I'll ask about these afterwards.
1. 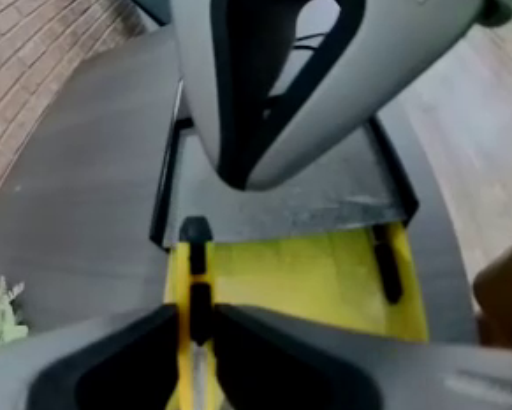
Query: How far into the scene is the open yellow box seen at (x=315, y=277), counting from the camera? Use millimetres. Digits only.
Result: 252
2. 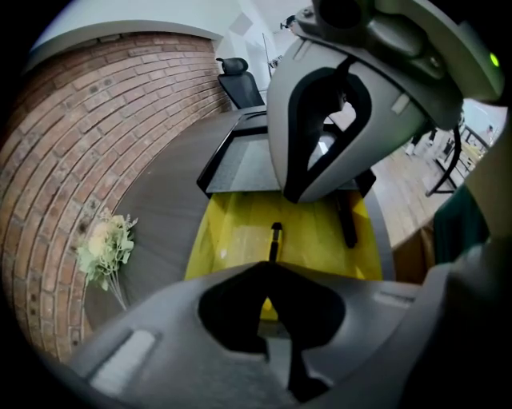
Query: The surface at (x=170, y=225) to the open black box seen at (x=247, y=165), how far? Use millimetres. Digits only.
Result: 202
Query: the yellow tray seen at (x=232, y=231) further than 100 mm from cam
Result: Yes.
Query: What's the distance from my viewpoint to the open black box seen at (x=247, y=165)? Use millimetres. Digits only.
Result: 170
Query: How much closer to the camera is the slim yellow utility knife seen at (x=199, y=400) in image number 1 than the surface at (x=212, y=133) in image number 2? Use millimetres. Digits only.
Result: 338
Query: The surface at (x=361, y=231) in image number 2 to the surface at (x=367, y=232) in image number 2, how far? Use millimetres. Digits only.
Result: 12
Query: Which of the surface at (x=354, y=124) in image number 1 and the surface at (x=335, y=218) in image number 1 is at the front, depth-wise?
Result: surface at (x=354, y=124) in image number 1
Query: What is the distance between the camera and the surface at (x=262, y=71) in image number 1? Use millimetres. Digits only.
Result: 109
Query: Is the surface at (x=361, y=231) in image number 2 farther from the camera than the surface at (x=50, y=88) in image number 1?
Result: No.
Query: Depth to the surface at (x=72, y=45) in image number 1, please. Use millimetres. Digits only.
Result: 684
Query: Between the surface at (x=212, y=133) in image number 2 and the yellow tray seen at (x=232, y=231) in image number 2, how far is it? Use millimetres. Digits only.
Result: 471
